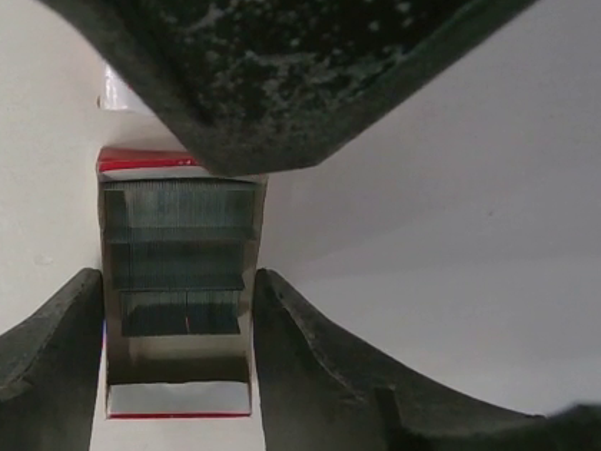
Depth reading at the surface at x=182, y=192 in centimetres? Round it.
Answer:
13 centimetres
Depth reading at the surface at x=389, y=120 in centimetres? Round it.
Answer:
15 centimetres
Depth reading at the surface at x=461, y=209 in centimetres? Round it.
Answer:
16 centimetres
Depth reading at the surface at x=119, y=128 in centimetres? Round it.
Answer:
13 centimetres
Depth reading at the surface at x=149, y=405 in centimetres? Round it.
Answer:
15 centimetres
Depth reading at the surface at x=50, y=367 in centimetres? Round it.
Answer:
9 centimetres
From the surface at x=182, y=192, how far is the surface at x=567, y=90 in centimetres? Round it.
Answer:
9 centimetres
